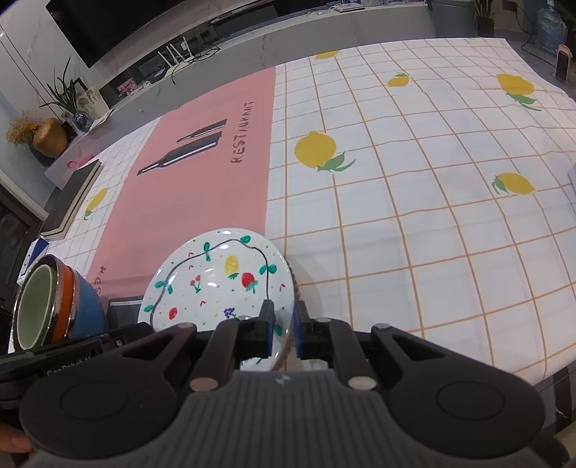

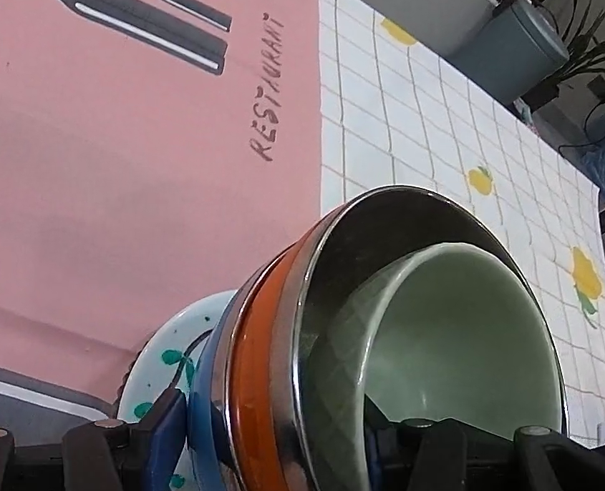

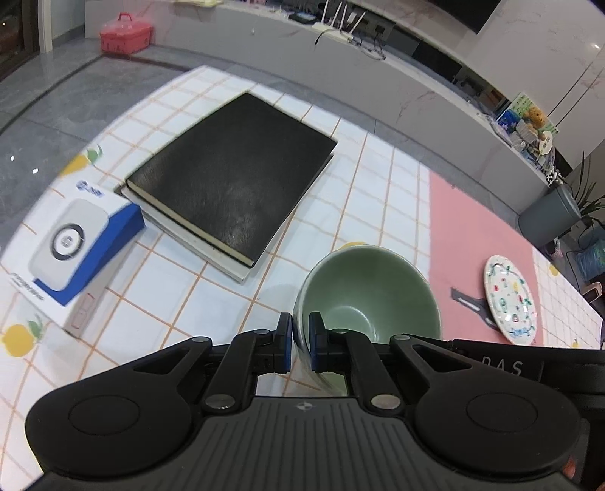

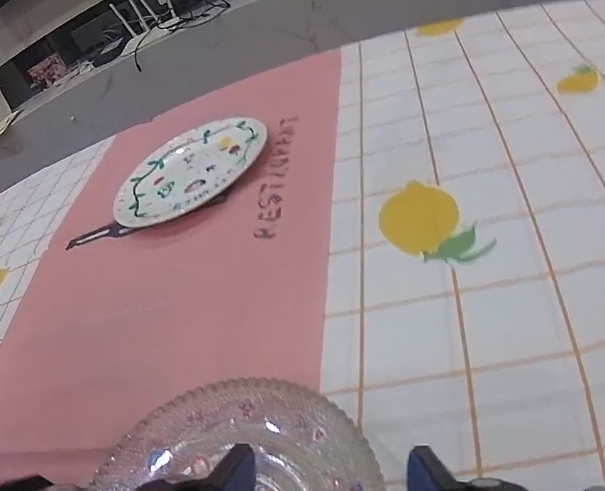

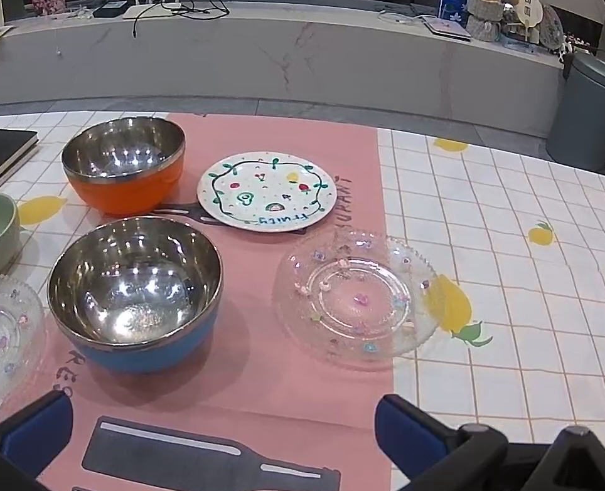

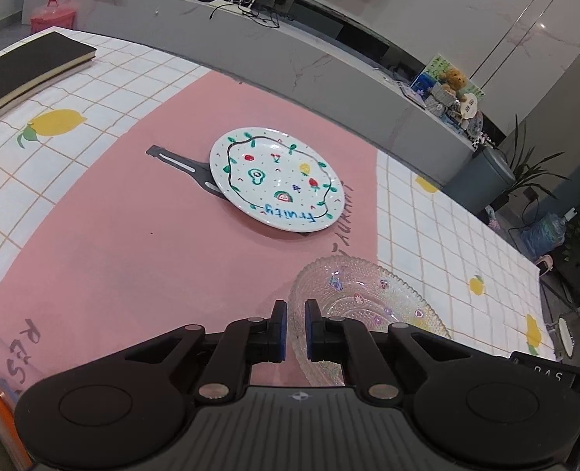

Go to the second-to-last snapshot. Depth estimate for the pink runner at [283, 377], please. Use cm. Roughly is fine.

Around 34 centimeters.

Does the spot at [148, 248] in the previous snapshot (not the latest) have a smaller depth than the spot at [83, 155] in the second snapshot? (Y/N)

N.

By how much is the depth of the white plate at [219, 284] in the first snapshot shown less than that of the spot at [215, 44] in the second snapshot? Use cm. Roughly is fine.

15 centimeters.

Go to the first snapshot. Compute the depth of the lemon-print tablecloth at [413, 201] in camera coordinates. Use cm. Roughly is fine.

Around 21 centimeters.

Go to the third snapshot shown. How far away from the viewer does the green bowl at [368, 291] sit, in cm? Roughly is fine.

Around 19 centimeters.

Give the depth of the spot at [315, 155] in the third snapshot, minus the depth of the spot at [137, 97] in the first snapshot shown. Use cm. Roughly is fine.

-99 centimeters.

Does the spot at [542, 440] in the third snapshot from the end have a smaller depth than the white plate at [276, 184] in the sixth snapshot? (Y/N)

Y.

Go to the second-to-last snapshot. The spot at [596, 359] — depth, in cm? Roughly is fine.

Around 37 centimeters.

